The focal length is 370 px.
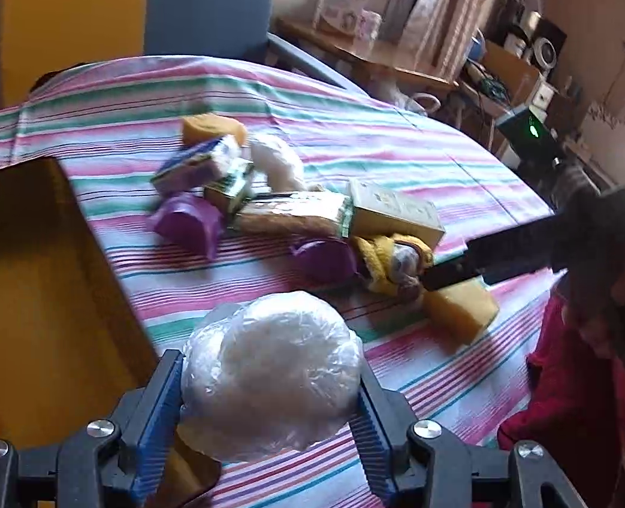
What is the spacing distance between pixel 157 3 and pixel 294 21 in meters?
0.59

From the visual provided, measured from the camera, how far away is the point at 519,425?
0.714 feet

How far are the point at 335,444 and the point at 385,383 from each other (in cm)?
6.5

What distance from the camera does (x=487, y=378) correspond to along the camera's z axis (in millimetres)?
288

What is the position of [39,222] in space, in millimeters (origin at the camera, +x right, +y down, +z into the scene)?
(-228, -28, 248)

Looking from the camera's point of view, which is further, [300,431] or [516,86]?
[516,86]

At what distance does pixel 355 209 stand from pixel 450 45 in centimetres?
156.6

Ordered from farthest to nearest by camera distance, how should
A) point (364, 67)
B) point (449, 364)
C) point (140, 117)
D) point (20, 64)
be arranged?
point (364, 67)
point (20, 64)
point (140, 117)
point (449, 364)

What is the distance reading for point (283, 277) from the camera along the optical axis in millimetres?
301

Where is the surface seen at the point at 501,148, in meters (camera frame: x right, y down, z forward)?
(1.144, -0.622, 1.937)

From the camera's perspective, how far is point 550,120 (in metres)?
2.05

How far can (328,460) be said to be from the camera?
201 mm

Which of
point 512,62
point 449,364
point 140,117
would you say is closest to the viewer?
point 449,364

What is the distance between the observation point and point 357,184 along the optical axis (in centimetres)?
35.5

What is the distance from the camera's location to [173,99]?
1.415ft

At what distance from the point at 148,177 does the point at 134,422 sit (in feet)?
1.02

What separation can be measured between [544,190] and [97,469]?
0.820 feet

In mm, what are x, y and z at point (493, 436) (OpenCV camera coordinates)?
(152, 145, 248)

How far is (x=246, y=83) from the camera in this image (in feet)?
1.62

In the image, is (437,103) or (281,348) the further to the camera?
(437,103)

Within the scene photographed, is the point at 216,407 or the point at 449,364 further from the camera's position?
the point at 449,364

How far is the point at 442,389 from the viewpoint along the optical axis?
0.27m

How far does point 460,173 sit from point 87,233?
1.873ft
